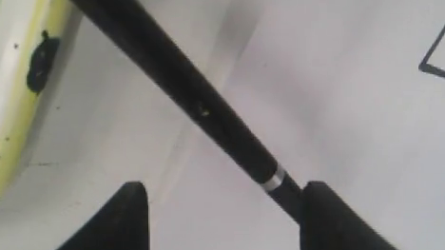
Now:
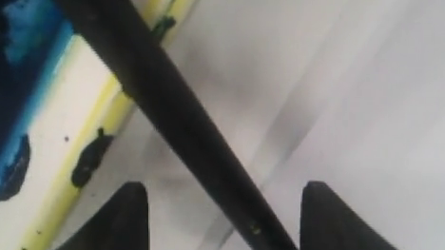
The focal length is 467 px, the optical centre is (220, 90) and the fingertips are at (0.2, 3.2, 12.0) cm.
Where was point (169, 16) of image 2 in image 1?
out of view
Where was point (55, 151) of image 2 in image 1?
[7, 60]
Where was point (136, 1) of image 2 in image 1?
out of view
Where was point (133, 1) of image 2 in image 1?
out of view
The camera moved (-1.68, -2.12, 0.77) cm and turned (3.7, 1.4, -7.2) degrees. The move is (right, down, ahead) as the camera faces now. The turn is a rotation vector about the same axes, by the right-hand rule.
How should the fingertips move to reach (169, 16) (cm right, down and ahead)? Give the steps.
Match in image 1: out of view, so can't triangulate
Depth by eye ~ 10.1 cm
Right of the camera = (x - centre x) * depth / focal length = (169 - 220) * 10.1 / 467 = -1.1 cm
Down from the camera = (y - centre y) * depth / focal length = (16 - 90) * 10.1 / 467 = -1.6 cm
From the fingertips = (right, down, depth) - fingertips = (-1.1, -1.6, 10.1) - (0.2, 3.2, 12.0) = (-1.3, -4.8, -1.9) cm
Between the fingers? no
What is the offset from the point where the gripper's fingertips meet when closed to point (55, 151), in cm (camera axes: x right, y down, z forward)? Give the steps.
Match in image 1: (7, 60)
Lens distortion: small
Without the rotation = (7, 60) rotated by (-3.7, -1.4, 7.2) degrees = (-2, 63)
Parallax in y = 63 - 151 = -88 px
Pixels from centre = 63 - 90 = -27 px
Depth = (focal length * move down - pixels from centre * move ahead) / parallax = (467 * (-2.12) - (-27) * 0.77) / (-88) = (-990.04 - (-20.79)) / (-88) = -969.25 / (-88) = 11.0 cm
Right of the camera = (x - centre x) * depth / focal length = (55 - 220) * 11.0 / 467 = -3.9 cm
Down from the camera = (y - centre y) * depth / focal length = (151 - 90) * 11.0 / 467 = 1.4 cm
From the fingertips = (right, down, depth) - fingertips = (-3.9, 1.4, 11.0) - (0.2, 3.2, 12.0) = (-4.1, -1.8, -1.0) cm
Between the fingers? no
